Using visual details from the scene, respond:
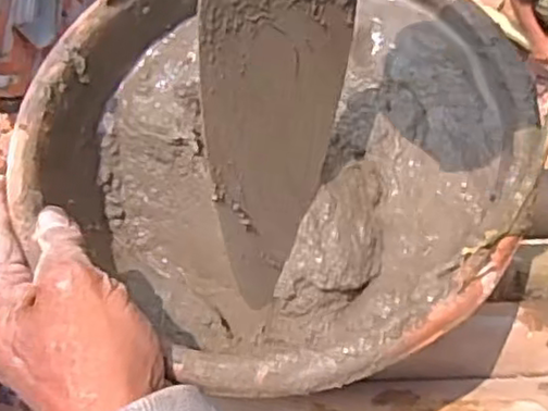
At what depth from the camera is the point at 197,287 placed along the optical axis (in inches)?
17.83

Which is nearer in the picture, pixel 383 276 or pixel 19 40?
pixel 383 276

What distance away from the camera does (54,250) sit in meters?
0.333

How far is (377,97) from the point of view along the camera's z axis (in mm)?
426

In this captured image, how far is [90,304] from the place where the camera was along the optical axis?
30.3 cm

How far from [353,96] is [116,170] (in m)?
0.156

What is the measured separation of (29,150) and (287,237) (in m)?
0.145

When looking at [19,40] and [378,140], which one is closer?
[378,140]

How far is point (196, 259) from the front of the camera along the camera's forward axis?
45.7 centimetres

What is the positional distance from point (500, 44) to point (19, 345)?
11.37 inches

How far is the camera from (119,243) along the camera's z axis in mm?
463

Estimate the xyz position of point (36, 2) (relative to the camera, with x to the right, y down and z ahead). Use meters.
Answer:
(-0.431, -0.369, 1.340)

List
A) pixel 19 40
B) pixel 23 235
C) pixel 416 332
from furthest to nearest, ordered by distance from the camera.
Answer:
pixel 19 40 > pixel 23 235 > pixel 416 332

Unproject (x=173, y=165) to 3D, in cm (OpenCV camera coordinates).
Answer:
(-6.2, -2.5, 45.1)

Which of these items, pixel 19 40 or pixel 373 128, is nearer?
pixel 373 128

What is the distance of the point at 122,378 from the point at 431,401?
10.55 inches

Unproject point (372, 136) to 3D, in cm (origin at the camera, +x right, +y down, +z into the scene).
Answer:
(5.7, -4.0, 41.6)

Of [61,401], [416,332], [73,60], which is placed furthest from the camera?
[73,60]

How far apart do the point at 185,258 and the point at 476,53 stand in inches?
8.50

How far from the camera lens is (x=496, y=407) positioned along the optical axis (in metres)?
0.489

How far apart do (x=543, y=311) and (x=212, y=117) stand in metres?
0.346

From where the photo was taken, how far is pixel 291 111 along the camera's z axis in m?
0.336

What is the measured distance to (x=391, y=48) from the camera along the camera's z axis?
1.412ft
